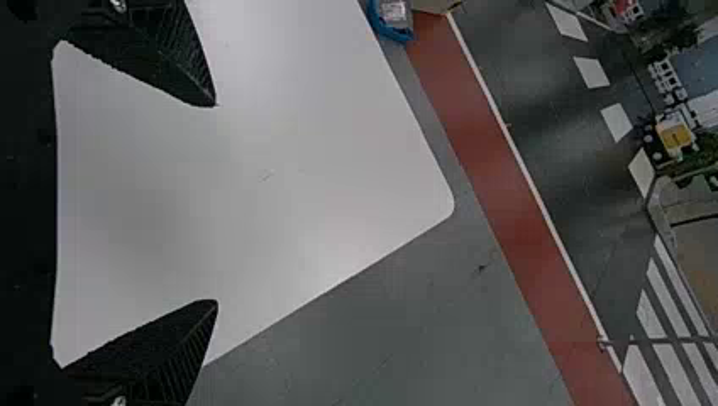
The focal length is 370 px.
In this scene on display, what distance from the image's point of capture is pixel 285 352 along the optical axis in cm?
120.0

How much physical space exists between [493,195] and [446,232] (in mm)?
671

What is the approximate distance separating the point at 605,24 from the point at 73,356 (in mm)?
12233

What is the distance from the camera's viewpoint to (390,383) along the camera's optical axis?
1.415m

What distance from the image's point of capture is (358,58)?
57.8cm

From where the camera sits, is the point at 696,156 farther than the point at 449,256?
Yes

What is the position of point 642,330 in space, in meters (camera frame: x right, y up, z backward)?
(2.592, -1.207, -3.394)

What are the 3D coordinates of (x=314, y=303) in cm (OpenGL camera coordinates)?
(-18.2, -37.1, -133.1)

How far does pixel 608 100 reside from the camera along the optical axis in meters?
6.290

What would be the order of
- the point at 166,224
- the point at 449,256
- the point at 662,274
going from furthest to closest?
the point at 662,274, the point at 449,256, the point at 166,224

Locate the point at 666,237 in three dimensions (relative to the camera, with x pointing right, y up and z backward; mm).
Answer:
(4440, -534, -5357)

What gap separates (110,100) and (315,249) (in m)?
0.238

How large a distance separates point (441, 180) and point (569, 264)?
277.3 centimetres

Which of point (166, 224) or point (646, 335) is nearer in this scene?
point (166, 224)

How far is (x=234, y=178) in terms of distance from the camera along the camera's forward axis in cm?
37.3

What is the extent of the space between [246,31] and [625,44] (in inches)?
537.47

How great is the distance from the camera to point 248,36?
449mm

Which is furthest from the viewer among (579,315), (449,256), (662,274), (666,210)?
(666,210)

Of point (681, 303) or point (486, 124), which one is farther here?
point (681, 303)

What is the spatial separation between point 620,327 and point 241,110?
3730 mm

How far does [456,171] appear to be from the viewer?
2.248 metres

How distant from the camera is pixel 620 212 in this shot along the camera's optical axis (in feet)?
14.277

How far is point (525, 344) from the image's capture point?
209.4 cm
